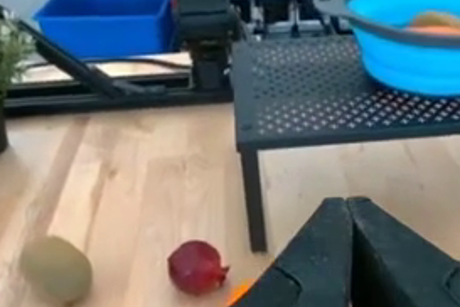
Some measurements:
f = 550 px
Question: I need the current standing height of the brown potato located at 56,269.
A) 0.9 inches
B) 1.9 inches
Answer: B

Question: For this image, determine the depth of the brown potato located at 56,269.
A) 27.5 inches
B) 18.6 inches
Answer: B

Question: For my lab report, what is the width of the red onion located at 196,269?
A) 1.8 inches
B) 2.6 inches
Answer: A

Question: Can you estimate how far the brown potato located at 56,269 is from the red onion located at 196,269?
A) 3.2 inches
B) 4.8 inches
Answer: B

